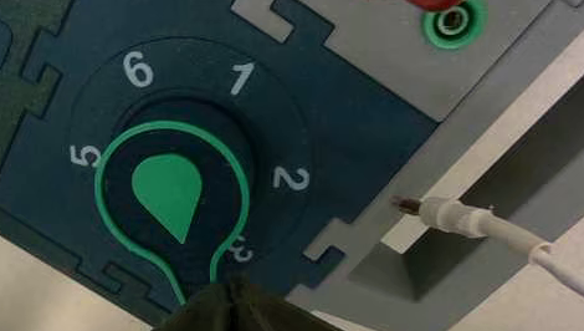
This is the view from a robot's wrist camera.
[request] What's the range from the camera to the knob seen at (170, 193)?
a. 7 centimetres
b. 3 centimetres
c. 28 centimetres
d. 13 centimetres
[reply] d. 13 centimetres
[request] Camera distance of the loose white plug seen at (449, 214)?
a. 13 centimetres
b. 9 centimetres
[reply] a. 13 centimetres
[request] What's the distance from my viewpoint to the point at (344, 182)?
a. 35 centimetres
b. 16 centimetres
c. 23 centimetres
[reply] b. 16 centimetres
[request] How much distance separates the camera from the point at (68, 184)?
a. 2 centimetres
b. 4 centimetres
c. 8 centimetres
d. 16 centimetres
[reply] d. 16 centimetres
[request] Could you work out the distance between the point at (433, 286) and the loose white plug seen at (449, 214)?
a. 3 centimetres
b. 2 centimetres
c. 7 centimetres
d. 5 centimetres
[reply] d. 5 centimetres
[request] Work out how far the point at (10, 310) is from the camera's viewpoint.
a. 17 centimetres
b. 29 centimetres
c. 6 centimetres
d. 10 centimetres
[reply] b. 29 centimetres
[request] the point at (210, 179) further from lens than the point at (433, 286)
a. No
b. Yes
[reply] a. No
